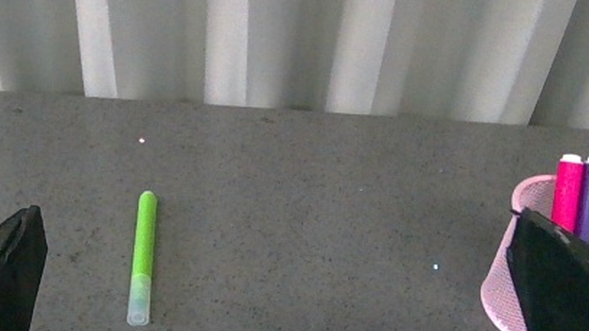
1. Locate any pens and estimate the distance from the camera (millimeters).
(x=588, y=194), 363 mm
